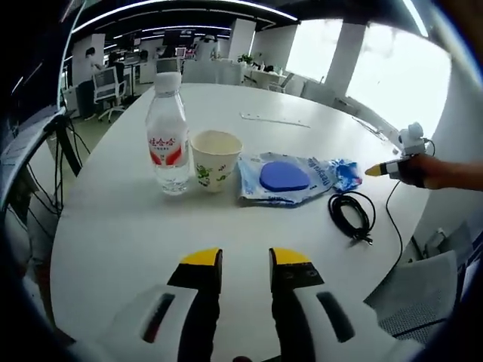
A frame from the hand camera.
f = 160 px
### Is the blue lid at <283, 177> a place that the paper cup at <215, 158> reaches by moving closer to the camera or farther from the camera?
farther

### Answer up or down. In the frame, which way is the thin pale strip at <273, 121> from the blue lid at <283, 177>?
up

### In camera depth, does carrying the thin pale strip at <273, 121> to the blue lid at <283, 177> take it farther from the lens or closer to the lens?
closer

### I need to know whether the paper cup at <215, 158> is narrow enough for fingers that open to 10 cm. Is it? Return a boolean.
True

